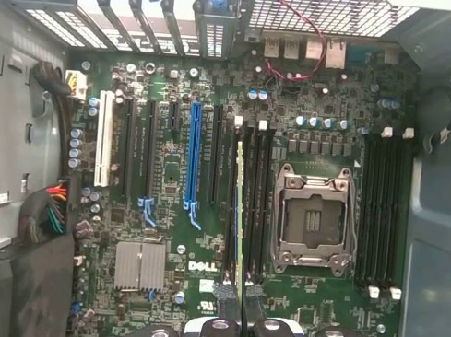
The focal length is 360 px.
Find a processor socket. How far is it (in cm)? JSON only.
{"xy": [312, 206], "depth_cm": 33.6}
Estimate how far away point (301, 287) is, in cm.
34.0
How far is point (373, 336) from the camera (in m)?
0.342
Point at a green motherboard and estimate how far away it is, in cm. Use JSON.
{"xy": [363, 98], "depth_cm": 33.9}
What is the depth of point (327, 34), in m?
0.303
